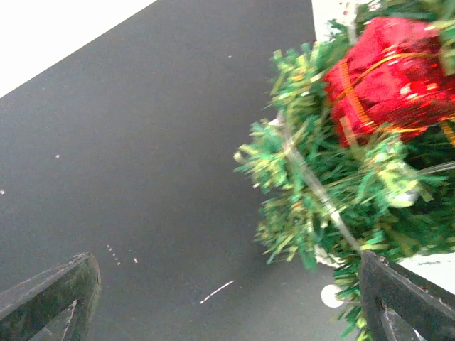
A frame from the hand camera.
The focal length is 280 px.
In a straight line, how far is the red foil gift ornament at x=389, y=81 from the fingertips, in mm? 84 mm
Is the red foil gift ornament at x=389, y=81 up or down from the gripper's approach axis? up
